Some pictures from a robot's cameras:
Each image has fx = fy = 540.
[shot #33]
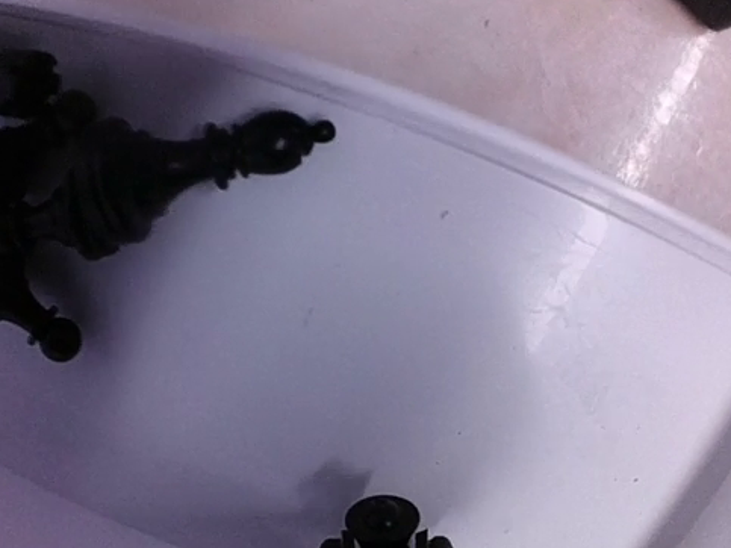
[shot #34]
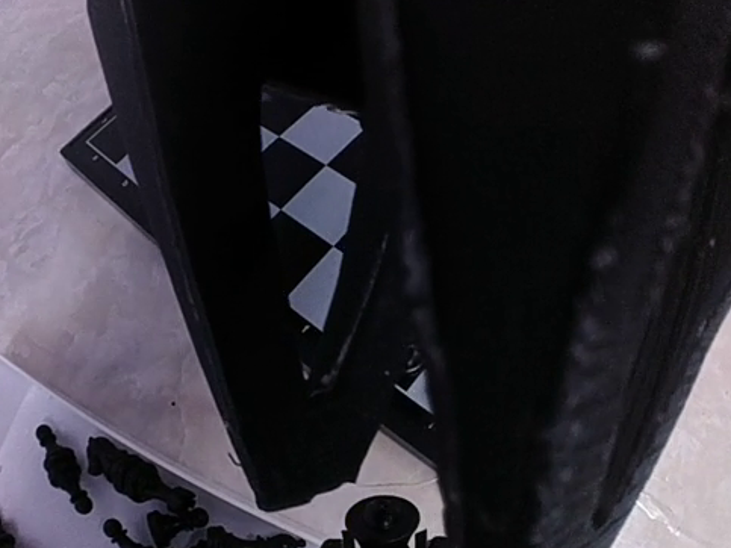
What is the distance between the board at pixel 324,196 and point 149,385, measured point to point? 117 millimetres
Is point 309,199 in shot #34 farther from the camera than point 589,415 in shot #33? yes
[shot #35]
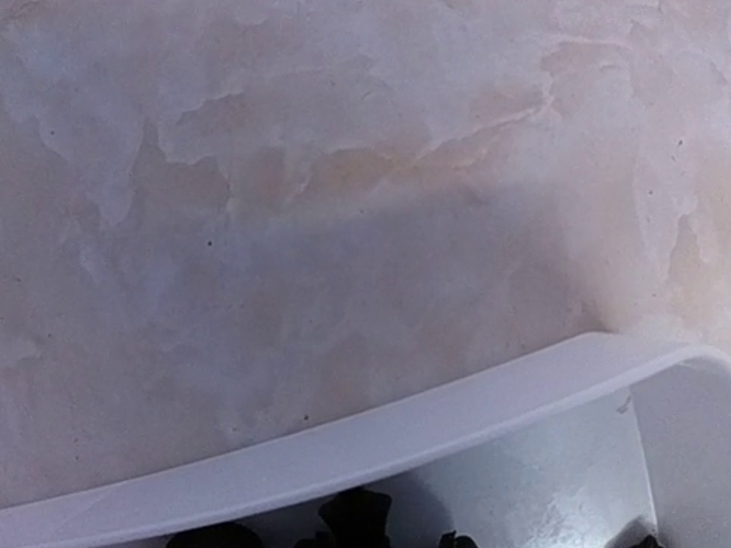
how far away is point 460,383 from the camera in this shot 93 millimetres
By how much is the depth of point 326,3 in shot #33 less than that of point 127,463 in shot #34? 114 millimetres
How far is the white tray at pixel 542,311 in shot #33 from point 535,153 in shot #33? 27 millimetres
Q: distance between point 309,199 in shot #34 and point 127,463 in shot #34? 141 millimetres
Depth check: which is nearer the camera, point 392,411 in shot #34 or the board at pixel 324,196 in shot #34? point 392,411 in shot #34
